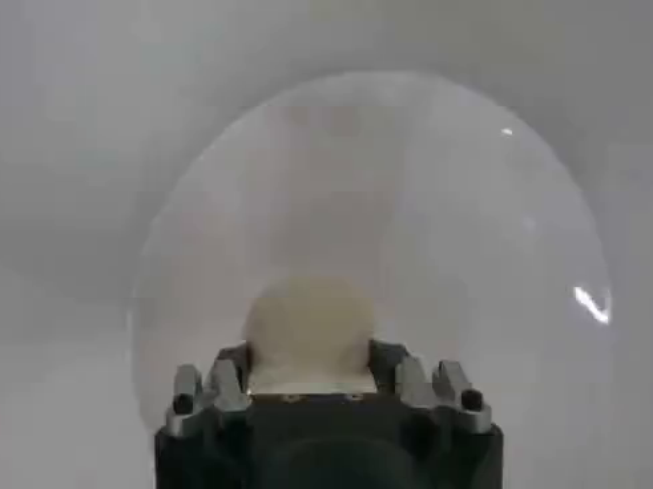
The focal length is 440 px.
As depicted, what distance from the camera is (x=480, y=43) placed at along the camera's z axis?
30.4cm

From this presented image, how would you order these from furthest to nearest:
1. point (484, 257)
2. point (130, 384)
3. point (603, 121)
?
point (603, 121), point (484, 257), point (130, 384)

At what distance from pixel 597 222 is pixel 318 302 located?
0.247 metres

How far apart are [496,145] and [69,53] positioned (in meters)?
0.262

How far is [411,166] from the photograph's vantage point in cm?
28.0

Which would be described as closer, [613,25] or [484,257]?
[484,257]

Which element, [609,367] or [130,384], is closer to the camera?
[130,384]

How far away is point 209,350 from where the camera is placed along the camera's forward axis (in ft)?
0.825

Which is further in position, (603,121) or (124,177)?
(603,121)

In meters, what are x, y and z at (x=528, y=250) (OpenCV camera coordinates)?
(0.134, 0.004, 0.299)

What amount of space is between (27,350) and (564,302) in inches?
13.33

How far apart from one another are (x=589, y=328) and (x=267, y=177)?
0.781 feet

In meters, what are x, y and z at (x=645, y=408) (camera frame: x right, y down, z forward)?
(0.240, 0.124, 0.342)

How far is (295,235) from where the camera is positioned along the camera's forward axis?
266mm

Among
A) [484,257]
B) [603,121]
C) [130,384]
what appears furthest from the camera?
[603,121]

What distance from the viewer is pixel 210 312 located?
0.251 meters

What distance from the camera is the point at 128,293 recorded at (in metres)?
0.246

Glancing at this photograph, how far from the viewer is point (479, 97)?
0.884ft

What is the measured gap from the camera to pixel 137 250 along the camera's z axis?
0.248m

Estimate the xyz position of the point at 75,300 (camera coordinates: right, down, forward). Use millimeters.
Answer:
(-146, 33, 239)

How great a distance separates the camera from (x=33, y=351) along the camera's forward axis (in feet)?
0.766

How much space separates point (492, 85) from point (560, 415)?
234 mm

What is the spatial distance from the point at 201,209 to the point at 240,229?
26 millimetres
